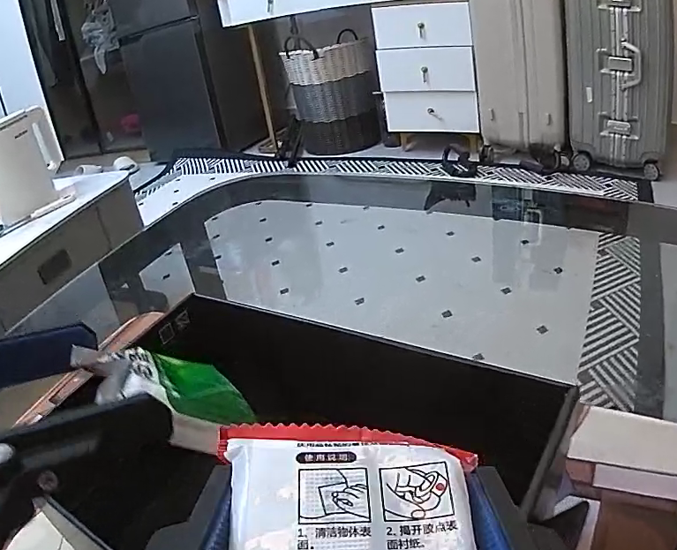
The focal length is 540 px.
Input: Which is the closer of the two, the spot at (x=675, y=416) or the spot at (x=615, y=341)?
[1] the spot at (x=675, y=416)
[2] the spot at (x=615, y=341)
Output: 1
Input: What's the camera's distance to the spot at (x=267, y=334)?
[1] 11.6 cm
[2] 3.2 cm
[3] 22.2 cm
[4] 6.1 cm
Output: 3
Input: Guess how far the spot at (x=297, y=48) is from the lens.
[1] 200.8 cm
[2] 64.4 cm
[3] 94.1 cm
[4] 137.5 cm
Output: 1
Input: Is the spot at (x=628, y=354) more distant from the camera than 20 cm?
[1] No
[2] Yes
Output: 2
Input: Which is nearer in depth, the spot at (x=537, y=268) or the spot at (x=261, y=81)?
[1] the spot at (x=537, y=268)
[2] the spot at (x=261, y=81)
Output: 1
